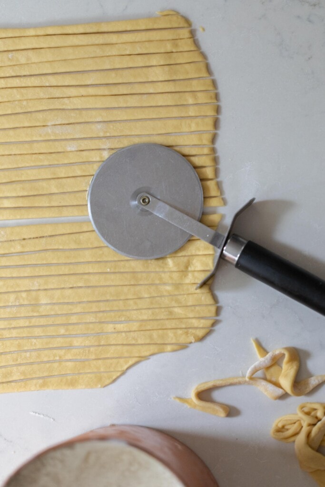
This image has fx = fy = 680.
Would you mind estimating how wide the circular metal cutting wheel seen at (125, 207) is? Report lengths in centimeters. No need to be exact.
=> It measures about 10 centimeters.
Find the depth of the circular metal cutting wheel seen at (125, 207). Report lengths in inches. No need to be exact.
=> The depth is 23 inches.
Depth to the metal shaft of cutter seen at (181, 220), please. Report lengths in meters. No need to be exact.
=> About 0.57 meters from the camera.
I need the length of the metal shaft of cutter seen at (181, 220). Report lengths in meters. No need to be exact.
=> Somewhere around 0.08 meters.
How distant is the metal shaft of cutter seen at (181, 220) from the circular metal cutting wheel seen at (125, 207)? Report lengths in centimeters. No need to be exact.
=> I'd say 5 centimeters.
